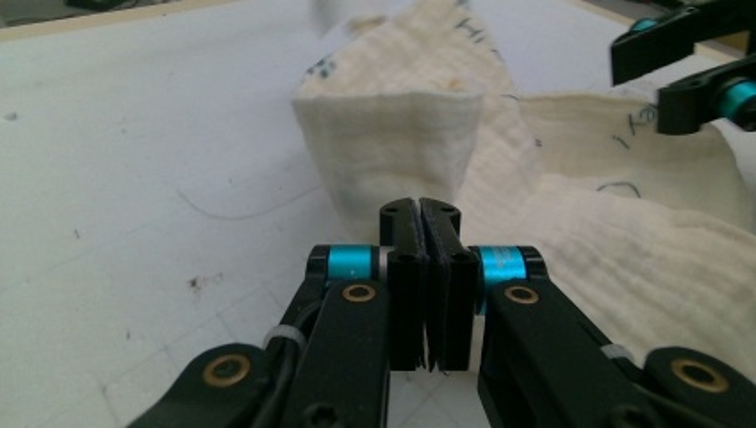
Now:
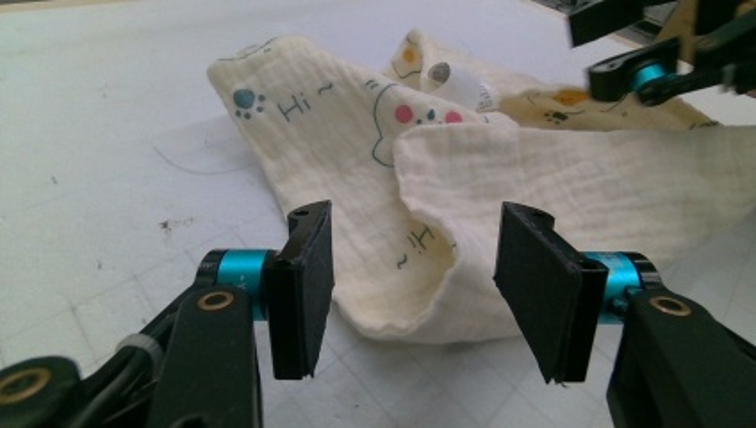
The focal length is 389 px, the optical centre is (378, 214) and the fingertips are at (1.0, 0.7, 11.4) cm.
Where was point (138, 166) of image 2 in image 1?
[162, 213]
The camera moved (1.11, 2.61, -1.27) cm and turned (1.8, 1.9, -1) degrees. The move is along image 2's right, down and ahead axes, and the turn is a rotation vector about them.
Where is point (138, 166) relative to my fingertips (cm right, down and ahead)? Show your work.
Match in image 1: (162, 213)
Lens distortion: small
With the camera's turn undone = (162, 213) rotated by (-1.8, -1.9, 1) degrees = (145, 221)
Shift in y = 221 - 166 = 55 px
Pixels from centre = 221 - 214 = 7 px
Depth = (focal length · move down - pixels from centre · move ahead) / shift = (389 · 2.61 - 7 · (-1.27)) / 55 = (1015.29 - (-8.89)) / 55 = 1024.18 / 55 = 18.6 cm
Right of the camera ≈ -11.6 cm
Down from the camera ≈ -2.3 cm
From the fingertips = (right, down, depth) - fingertips = (-11.6, -2.3, 18.6) - (1.0, 0.7, 11.4) = (-12.6, -3.0, 7.2) cm
Is that point where the fingertips would close? no
